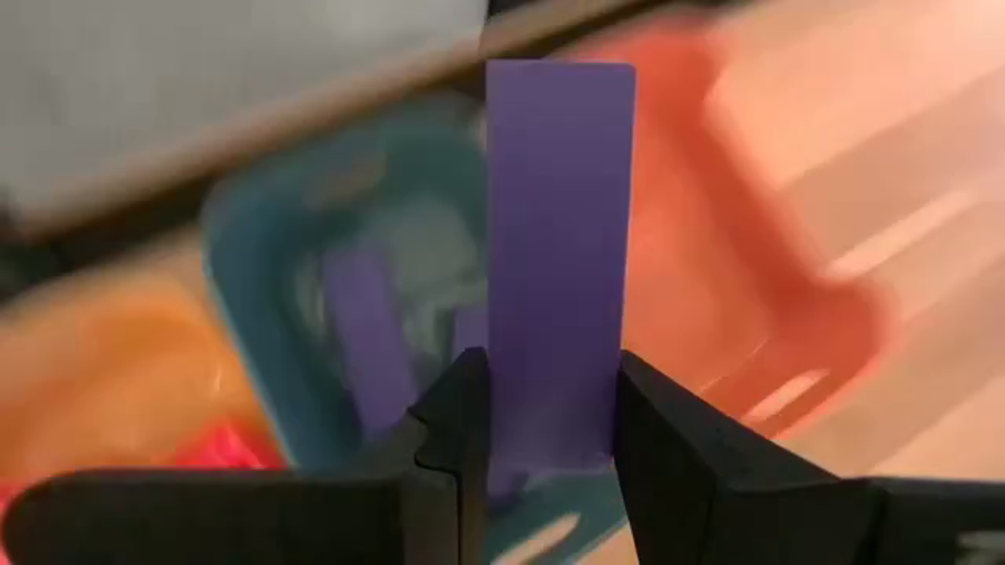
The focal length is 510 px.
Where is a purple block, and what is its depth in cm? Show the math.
Pixel: (559, 102)
Endpoints: (560, 61), (560, 468)
Size in pixels = 468 - 61 = 407 px
Physical size: about 7.3 cm
Depth = focal length * physical size / size in pixels = 510 * 7.3 / 407 = 9.1 cm
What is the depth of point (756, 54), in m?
0.286
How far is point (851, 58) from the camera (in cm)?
29.6
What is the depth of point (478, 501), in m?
0.071
